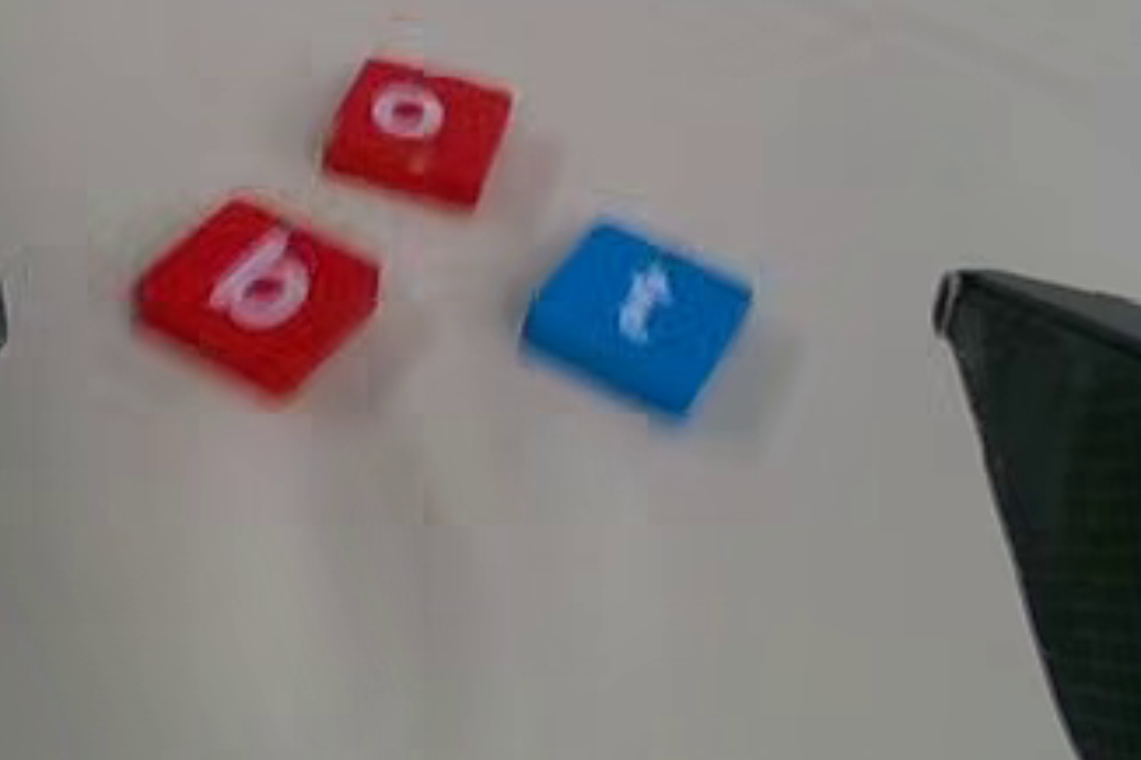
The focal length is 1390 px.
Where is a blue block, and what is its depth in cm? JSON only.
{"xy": [628, 313], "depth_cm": 24.7}
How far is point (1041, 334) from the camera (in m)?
0.09
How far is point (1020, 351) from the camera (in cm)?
9.3
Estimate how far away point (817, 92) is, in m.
0.31
